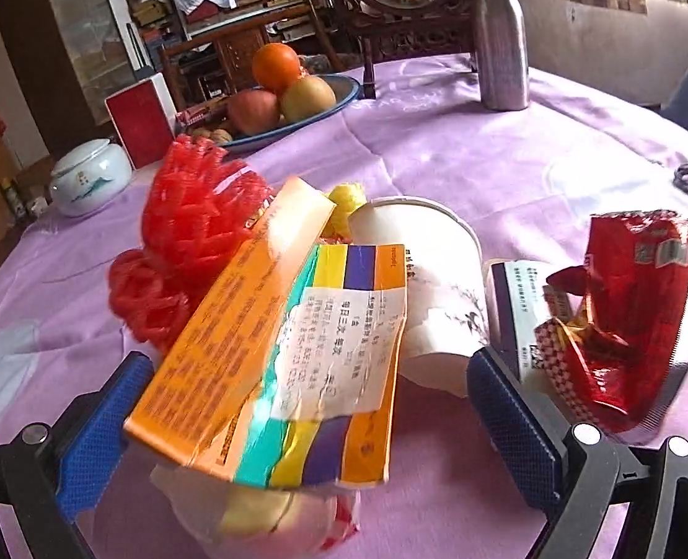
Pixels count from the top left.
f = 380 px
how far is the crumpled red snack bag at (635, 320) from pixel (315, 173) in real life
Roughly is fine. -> About 33 cm apart.
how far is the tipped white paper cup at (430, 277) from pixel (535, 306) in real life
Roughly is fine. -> About 6 cm apart.
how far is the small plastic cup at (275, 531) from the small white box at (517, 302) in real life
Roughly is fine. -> About 16 cm apart.
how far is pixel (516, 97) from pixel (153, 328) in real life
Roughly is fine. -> About 49 cm apart.
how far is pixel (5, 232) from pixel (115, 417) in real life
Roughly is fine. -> About 253 cm apart.
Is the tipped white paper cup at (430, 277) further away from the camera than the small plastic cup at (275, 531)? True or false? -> True.
